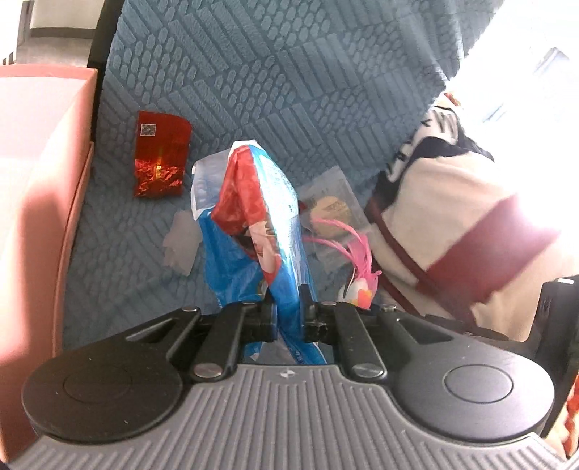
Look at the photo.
distance the surface at 484,66 and the surface at 459,278
Answer in a sentence.

In the real scene, the surface at 484,66 and the surface at 459,278 are separated by 110 inches, point to point.

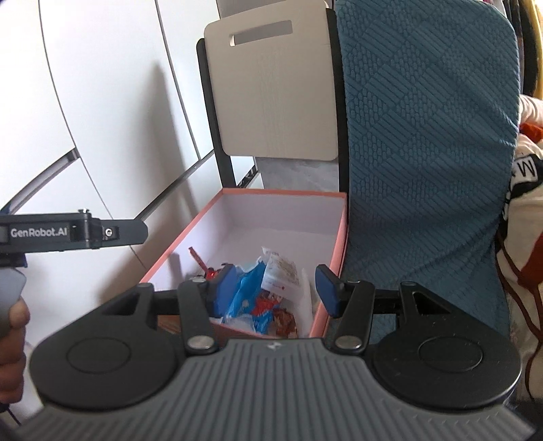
distance the surface at 359,206 and the surface at 183,32
Answer in a sentence.

In the real scene, the surface at 359,206 and the surface at 183,32 are separated by 28 inches, point to point.

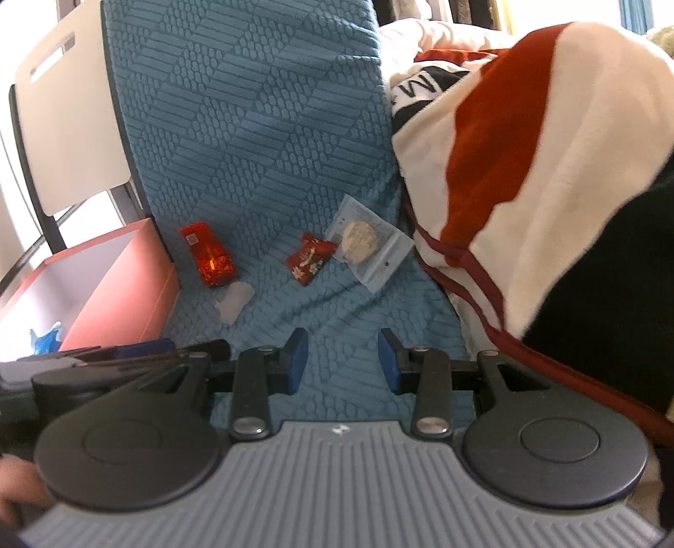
distance the surface at 604,189 and the surface at 373,241
Answer in a sentence.

In the real scene, the surface at 604,189 and the surface at 373,241 are separated by 11 inches, point to point.

